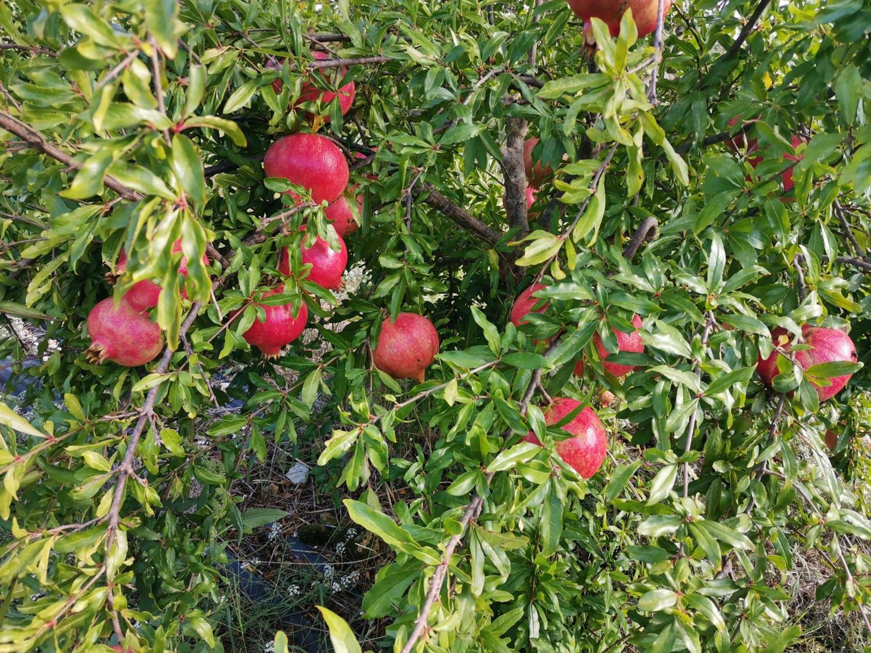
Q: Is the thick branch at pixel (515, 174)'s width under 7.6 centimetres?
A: Yes
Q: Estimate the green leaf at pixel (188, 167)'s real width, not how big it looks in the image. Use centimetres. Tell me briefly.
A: About 2.1 centimetres, judging by the image.
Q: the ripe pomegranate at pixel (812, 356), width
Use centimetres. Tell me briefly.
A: About 9.0 centimetres across.
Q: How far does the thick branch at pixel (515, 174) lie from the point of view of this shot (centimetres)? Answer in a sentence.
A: Its depth is about 130.4 centimetres.
